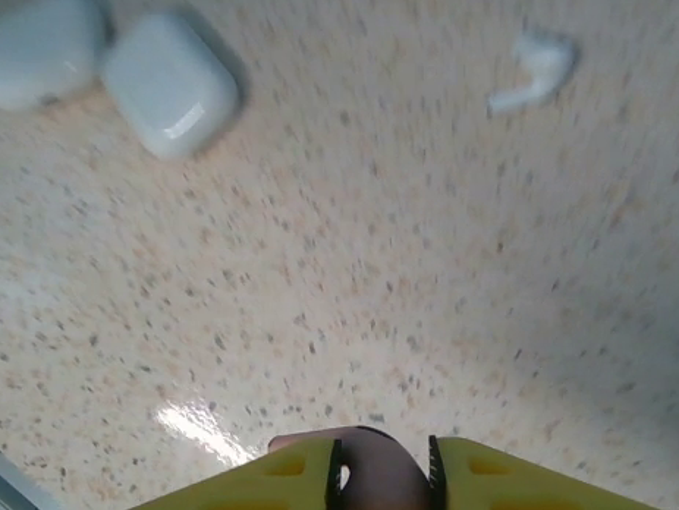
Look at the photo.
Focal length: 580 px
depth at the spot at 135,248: 243 mm
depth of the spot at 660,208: 175 mm
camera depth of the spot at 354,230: 210 mm
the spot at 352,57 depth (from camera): 220 mm
